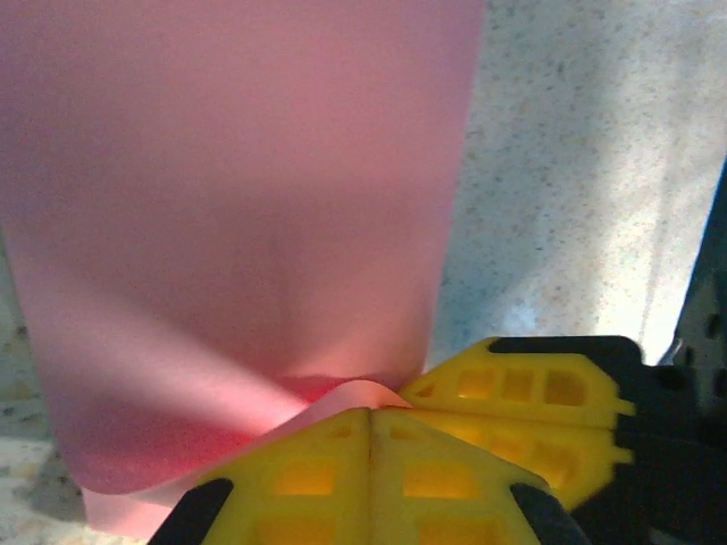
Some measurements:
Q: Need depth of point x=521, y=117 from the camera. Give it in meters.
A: 0.146m
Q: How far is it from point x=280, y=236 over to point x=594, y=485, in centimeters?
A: 8.3cm
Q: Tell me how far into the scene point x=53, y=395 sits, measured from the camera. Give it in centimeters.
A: 7.0cm
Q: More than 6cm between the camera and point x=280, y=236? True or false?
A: true
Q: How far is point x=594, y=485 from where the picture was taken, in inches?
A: 3.6in
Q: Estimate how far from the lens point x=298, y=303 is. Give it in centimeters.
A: 10.1cm
